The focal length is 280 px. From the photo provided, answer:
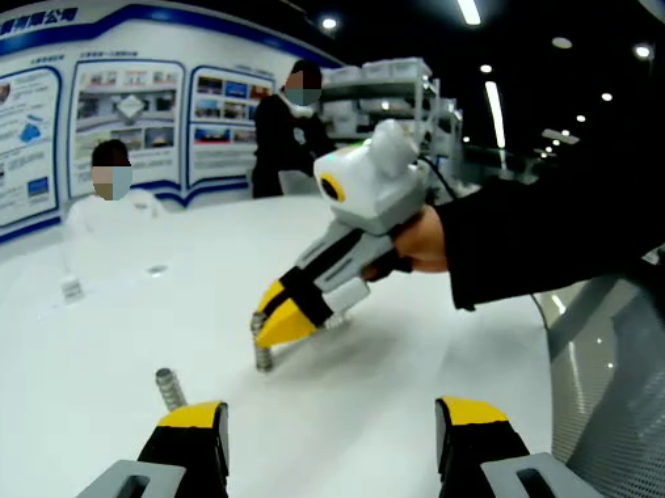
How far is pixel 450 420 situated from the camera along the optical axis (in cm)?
8.1

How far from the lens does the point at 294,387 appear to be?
21.2cm

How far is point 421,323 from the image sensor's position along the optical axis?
32.0 cm

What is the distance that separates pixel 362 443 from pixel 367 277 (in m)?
0.125

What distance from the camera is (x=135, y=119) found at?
1.527 meters

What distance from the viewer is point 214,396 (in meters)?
0.190

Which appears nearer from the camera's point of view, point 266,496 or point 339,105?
point 266,496

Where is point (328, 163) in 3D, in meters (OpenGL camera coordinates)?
(-0.003, 0.067, -0.208)

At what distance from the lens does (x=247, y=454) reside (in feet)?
0.469

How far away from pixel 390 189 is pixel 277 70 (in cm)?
301.6

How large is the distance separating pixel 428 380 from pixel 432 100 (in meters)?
3.050

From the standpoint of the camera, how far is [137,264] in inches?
17.80

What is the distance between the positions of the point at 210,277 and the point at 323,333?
0.752ft

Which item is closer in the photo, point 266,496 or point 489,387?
point 266,496

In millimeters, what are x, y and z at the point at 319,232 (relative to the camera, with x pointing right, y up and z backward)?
(-34, 43, -724)

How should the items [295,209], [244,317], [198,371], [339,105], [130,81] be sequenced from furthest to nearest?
[339,105] → [130,81] → [295,209] → [244,317] → [198,371]

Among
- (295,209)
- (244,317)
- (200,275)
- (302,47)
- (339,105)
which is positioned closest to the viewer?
(244,317)

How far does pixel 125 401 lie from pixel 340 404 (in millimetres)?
186

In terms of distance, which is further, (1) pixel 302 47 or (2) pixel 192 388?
(1) pixel 302 47

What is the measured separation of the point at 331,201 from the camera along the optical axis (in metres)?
0.233

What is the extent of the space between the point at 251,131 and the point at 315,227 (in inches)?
83.17

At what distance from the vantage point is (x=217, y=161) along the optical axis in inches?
88.26

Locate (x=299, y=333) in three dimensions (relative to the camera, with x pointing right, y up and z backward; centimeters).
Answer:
(-2.5, -6.5, -20.6)
